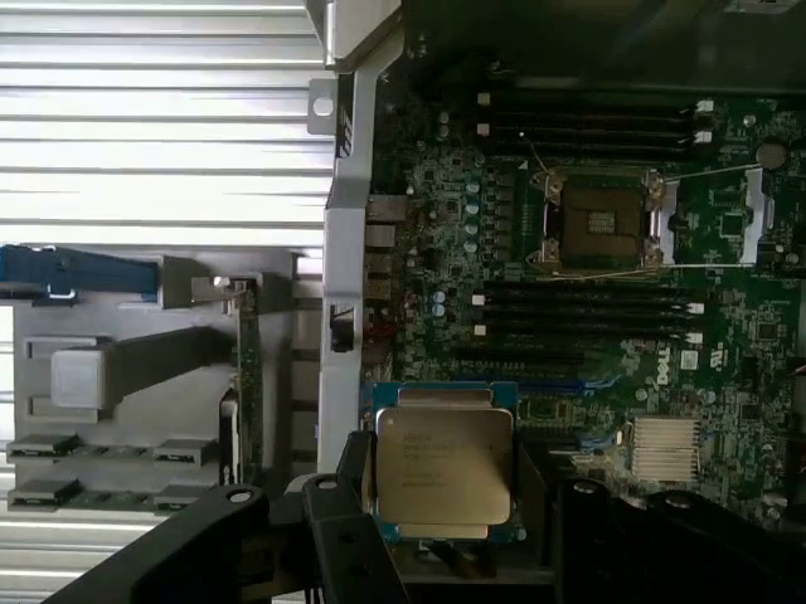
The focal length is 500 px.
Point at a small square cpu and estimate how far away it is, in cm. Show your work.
Position in the image: (443, 456)
Endpoints: (444, 384), (446, 538)
Apparent size = sqrt((446 - 444)**2 + (538 - 384)**2) = 154 px
Real size ~ 4.5 cm
Distance = focal length * real size / apparent size = 500 * 4.5 / 154 = 14.6 cm
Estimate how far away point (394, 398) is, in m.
0.151
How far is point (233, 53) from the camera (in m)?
0.374
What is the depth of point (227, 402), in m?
0.307
